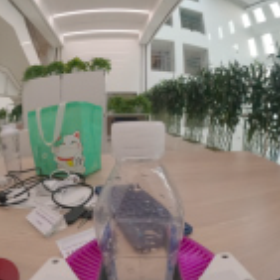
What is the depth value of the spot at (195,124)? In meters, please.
Roughly 3.50 m.
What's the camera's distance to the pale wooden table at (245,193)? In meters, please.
0.46 m, roughly.
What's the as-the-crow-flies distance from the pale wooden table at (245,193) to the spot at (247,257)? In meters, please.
Roughly 0.30 m.
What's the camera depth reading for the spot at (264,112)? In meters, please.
Depth: 1.74 m.
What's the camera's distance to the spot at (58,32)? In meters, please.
5.57 m or so.
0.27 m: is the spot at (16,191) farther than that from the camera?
Yes.
